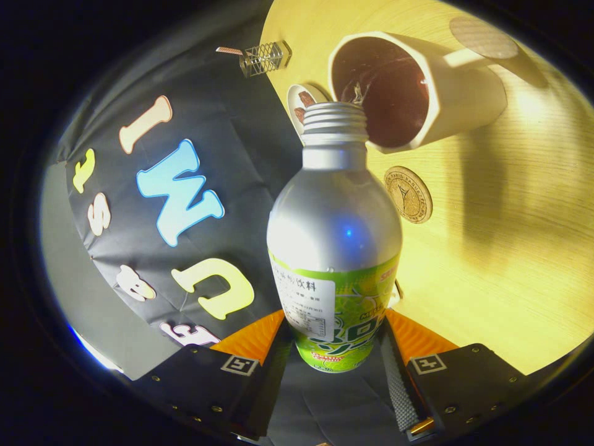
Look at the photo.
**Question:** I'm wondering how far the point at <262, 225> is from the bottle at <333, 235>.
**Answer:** Just about 64.7 cm.

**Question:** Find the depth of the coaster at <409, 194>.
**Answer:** Roughly 23.1 cm.

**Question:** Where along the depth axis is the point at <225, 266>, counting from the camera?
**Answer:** It's roughly 71.2 cm from the lens.

